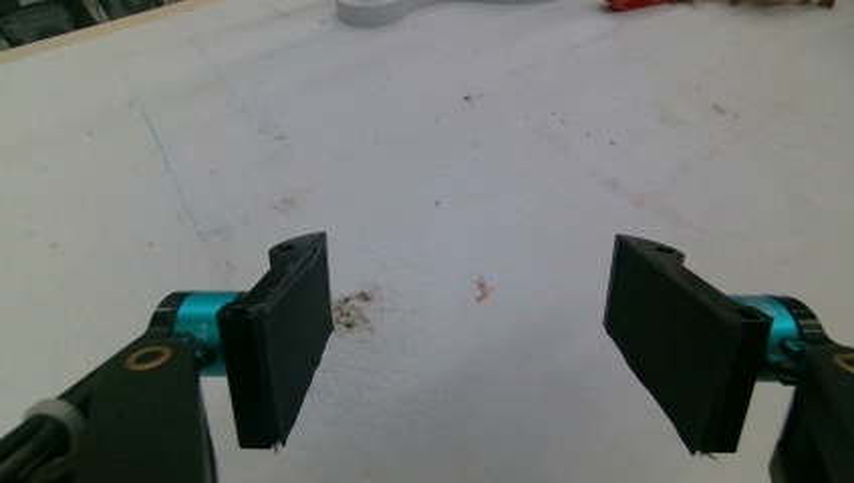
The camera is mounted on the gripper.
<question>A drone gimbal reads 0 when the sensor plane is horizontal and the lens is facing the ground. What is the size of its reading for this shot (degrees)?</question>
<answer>around 40°</answer>
